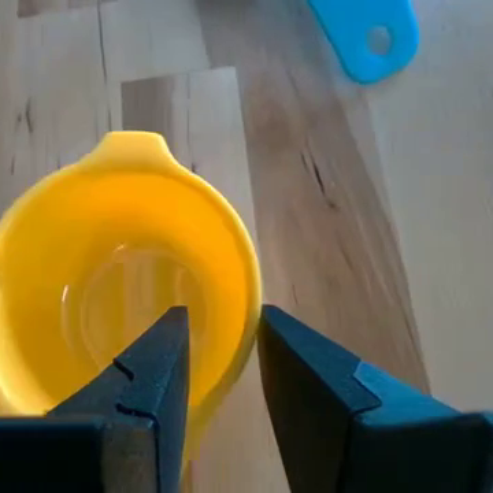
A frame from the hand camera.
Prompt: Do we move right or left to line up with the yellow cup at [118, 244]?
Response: left

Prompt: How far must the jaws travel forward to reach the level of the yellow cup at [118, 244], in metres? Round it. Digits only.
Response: 0.03

